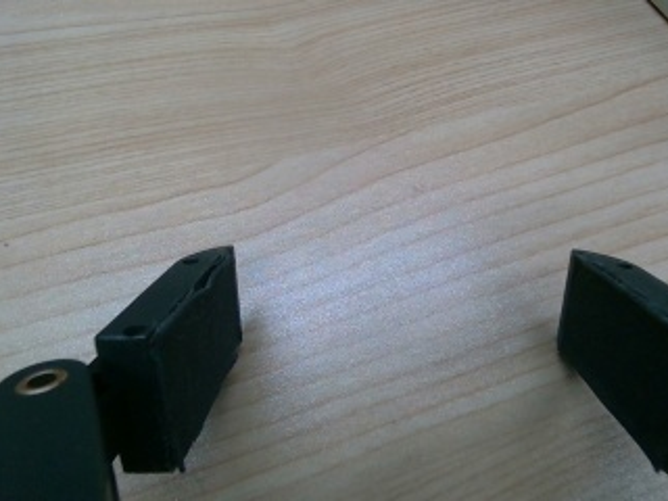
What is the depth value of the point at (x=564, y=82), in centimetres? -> 14.4
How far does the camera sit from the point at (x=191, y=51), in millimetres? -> 155
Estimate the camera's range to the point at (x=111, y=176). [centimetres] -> 13.0
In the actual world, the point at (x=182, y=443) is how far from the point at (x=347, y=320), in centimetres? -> 4.8
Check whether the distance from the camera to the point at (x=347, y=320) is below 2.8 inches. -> nope
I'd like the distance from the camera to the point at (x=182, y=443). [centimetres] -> 7.0
